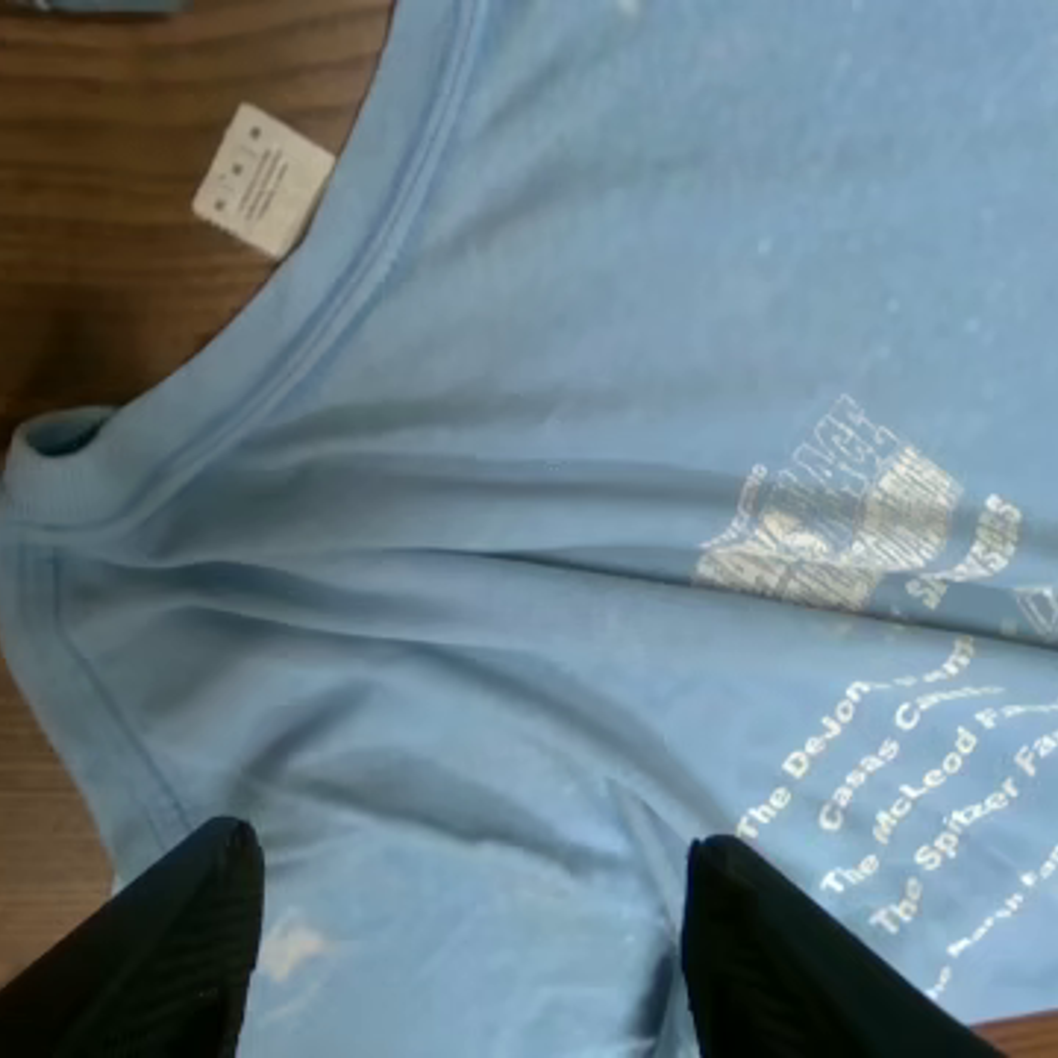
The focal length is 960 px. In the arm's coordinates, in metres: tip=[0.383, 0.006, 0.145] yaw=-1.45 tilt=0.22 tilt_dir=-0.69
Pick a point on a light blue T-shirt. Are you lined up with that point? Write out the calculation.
Light blue T-shirt: pixel (774, 474)
Where the gripper would land: (379, 482)
Error right in the picture ~ 0.106 m
Error up in the picture ~ -0.002 m
Picture right, in the arm's axes = (cos(yaw), sin(yaw)) = (cos(-1.45), sin(-1.45)) = (0.121, -0.993)
Picture up, in the arm's axes = (-sin(yaw), cos(yaw)) = (0.993, 0.121)
Move = error right * picture right + error up * picture up = 0.106 * (0.121, -0.993) + (-0.002) * (0.993, 0.121) = (0.011, -0.105) m
New position = tip + move = (0.383, 0.006) + (0.011, -0.105) = (0.394, -0.099) m
Length of the move = sqrt(0.011**2 + (-0.105)**2) = 0.106 m
Lined up (within 0.02 m)? 0.106 >= 0.02, so no
